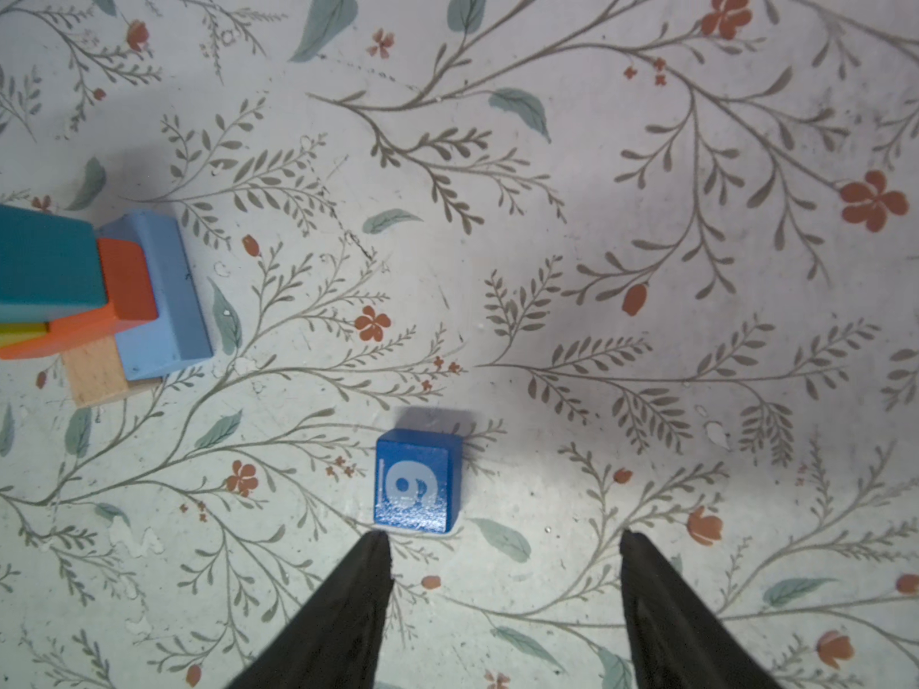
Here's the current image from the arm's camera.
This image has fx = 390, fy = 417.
Straight-line distance, gripper fingertips to the blue cube located at 417,480? 5.4 cm
